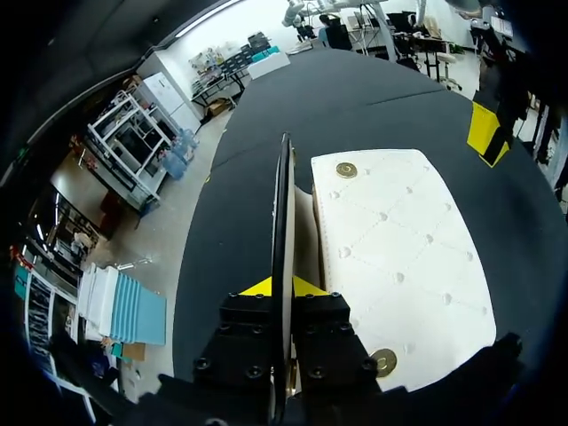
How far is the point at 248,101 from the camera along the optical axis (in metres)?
0.738

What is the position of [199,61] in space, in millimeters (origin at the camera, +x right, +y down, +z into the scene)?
(-2327, -4120, 3552)

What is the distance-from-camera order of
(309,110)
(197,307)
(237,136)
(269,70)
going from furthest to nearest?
(269,70), (237,136), (309,110), (197,307)

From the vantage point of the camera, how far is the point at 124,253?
2.395m

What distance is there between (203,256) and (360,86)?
0.561 meters

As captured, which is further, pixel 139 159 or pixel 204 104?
pixel 204 104

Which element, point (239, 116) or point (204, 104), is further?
point (204, 104)

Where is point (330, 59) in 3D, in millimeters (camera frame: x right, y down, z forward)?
(249, -802, 734)

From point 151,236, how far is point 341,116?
2763 millimetres

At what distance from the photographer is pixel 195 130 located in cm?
410.3

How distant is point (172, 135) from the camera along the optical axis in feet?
10.874

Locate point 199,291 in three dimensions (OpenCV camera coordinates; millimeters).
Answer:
(-128, 122, 246)

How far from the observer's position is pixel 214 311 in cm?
21.6

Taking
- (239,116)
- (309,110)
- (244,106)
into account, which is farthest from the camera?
(244,106)

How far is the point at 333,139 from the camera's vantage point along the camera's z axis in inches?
12.39

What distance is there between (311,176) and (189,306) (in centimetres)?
27.8

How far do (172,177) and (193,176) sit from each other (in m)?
0.823

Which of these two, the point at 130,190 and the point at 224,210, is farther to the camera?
the point at 130,190

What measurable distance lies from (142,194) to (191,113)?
2.783 m

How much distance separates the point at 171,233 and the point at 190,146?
1969mm

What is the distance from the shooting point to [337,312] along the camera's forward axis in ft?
0.227

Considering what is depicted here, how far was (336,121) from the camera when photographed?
0.346 m

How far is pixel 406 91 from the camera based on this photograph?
1.036 feet
